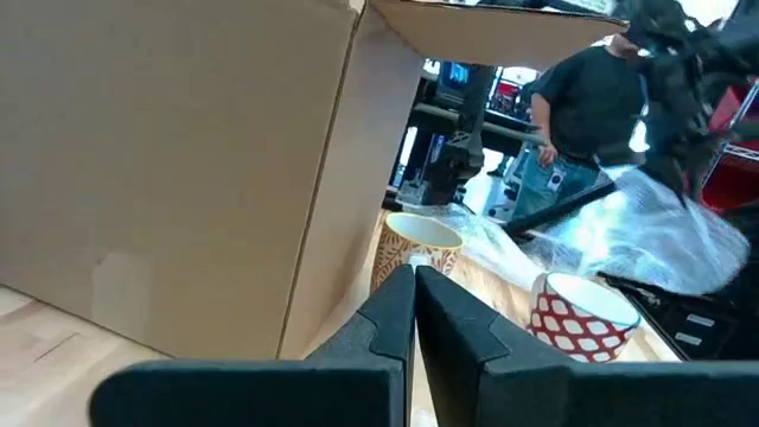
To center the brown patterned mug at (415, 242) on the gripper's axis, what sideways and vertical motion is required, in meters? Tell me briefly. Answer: Go 0.018 m right and 0.080 m down.
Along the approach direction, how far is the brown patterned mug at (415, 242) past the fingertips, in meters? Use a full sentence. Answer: Depth-wise, along the approach, the brown patterned mug at (415, 242) lies in front of the fingers by 0.213 m.
